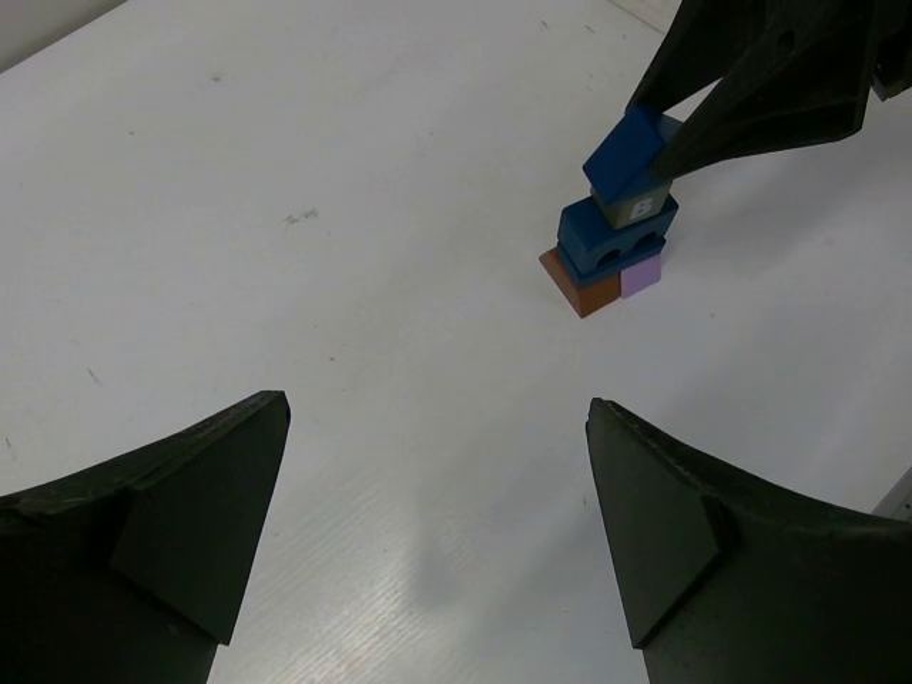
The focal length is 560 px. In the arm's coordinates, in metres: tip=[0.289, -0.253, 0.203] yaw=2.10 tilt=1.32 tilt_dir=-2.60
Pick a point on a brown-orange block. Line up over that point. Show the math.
Brown-orange block: pixel (596, 295)
Spot straight below the gripper: (463, 514)
Gap right in the image: about 0.084 m
Gap up in the image: about 0.130 m
Image right, in the arm's axes = (cos(yaw), sin(yaw)) = (cos(2.10), sin(2.10)) = (-0.505, 0.863)
Image up, in the arm's axes = (-sin(yaw), cos(yaw)) = (-0.863, -0.505)
Move = gap right * image right + gap up * image up = 0.084 * (-0.505, 0.863) + 0.130 * (-0.863, -0.505) = (-0.155, 0.007) m
Target = tip + move = (0.289, -0.253) + (-0.155, 0.007) = (0.134, -0.246) m
Length of the move = sqrt((-0.155)^2 + 0.007^2) = 0.155 m
Lined up before moving (within 0.02 m)? 0.155 >= 0.02, so no
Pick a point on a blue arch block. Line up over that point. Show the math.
Blue arch block: pixel (593, 248)
Spot straight below the gripper: (463, 514)
Gap right in the image: about 0.074 m
Gap up in the image: about 0.130 m
Image right, in the arm's axes = (cos(yaw), sin(yaw)) = (cos(2.10), sin(2.10)) = (-0.505, 0.863)
Image up, in the arm's axes = (-sin(yaw), cos(yaw)) = (-0.863, -0.505)
Move = gap right * image right + gap up * image up = 0.074 * (-0.505, 0.863) + 0.130 * (-0.863, -0.505) = (-0.150, -0.002) m
Target = tip + move = (0.289, -0.253) + (-0.150, -0.002) = (0.139, -0.255) m
Length of the move = sqrt((-0.150)^2 + (-0.002)^2) = 0.150 m
Lined up before moving (within 0.02 m)? 0.150 >= 0.02, so no
